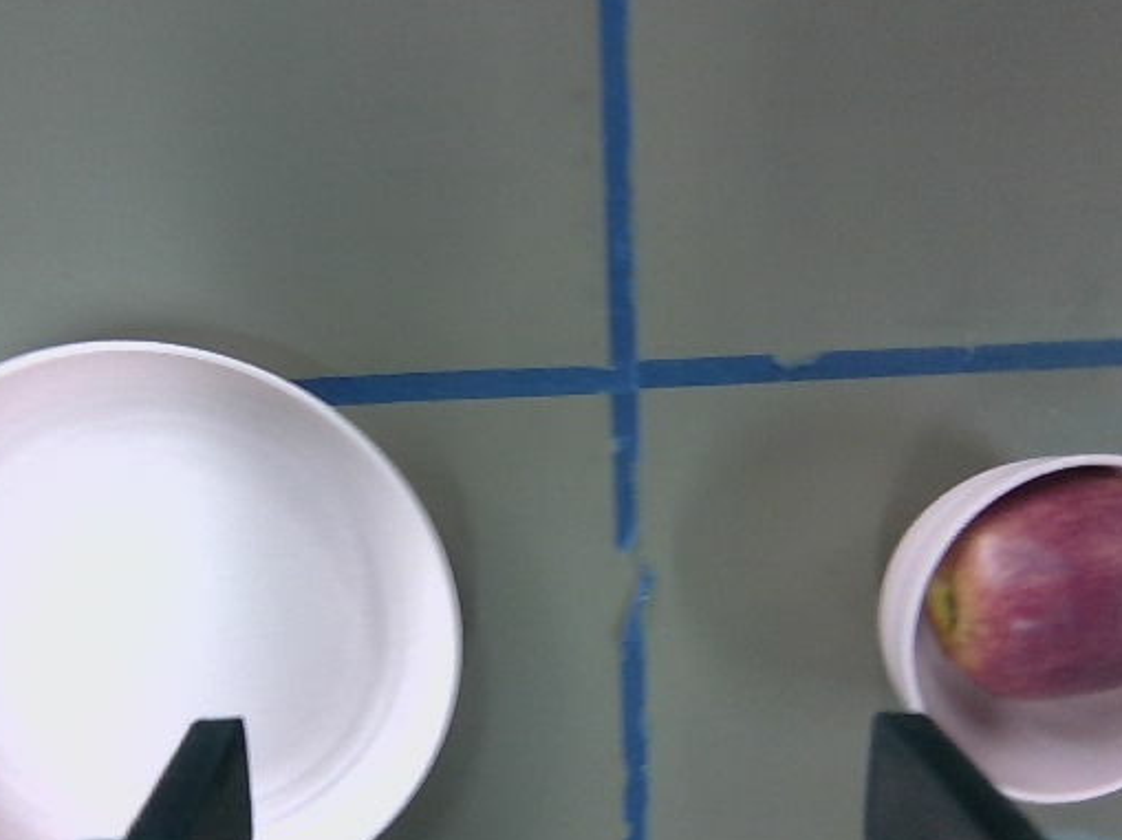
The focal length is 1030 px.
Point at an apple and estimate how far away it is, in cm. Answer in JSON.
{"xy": [1048, 598], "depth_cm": 31.3}
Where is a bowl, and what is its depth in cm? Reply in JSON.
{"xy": [1072, 748], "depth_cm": 36.4}
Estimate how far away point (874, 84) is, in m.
0.343
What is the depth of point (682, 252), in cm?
35.0
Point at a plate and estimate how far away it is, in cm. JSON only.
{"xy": [117, 543], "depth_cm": 34.9}
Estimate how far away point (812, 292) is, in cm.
35.7
